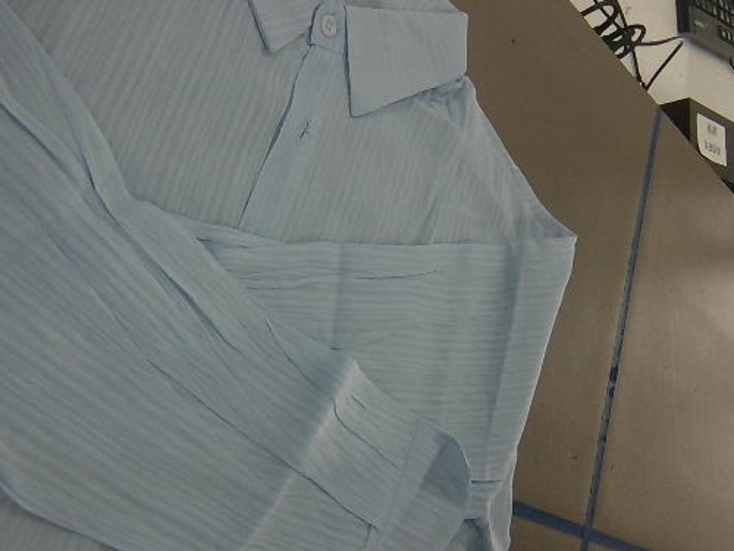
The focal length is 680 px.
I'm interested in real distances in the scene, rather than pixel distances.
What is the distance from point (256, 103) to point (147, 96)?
0.06m

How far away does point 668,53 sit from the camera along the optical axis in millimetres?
920

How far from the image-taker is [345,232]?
397 millimetres

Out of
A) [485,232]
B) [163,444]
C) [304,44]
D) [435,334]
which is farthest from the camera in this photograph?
[485,232]

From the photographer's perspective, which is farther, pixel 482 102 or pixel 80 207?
pixel 482 102

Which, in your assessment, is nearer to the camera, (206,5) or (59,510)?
(59,510)

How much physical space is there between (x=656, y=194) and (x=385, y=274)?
0.37m

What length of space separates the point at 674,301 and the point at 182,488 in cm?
53.2

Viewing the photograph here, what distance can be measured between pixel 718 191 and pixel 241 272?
618 mm

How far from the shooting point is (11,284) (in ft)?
0.89

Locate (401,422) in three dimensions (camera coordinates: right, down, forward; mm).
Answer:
(21, 89, 415)

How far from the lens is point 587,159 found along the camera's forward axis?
58.5 centimetres

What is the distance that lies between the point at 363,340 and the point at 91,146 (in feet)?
0.60

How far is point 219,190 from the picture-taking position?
0.34 metres

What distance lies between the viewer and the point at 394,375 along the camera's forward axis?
0.42 meters

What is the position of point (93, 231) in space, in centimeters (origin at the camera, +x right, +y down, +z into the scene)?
(-12.0, -1.9, 29.3)

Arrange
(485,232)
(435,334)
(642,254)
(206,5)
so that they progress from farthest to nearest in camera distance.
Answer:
1. (642,254)
2. (485,232)
3. (435,334)
4. (206,5)

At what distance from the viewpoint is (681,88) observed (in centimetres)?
93.9

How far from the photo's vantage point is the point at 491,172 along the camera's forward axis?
494 millimetres

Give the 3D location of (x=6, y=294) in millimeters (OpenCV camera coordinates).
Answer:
(-145, 8, 268)

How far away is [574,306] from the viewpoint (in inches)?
21.99

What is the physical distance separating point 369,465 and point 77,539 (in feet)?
0.54
